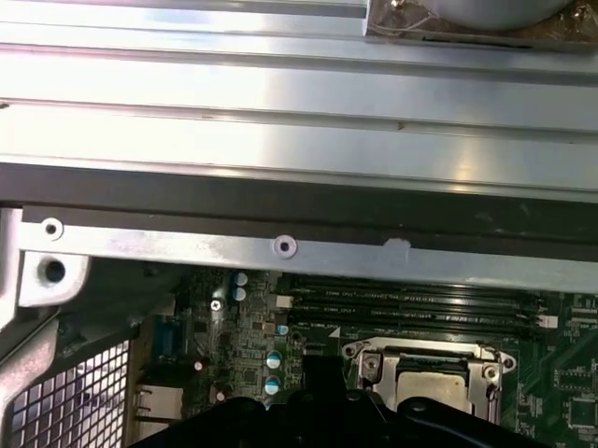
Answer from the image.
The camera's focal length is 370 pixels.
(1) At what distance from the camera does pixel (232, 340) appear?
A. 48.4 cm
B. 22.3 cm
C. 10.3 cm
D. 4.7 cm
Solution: B
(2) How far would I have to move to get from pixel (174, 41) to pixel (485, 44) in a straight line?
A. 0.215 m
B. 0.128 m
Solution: A
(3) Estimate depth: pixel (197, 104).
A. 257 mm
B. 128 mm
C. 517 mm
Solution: A
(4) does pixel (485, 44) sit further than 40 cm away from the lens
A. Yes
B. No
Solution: B
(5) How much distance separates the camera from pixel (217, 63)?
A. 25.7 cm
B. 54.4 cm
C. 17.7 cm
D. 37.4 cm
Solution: A
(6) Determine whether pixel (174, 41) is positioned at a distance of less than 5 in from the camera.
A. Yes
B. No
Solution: B
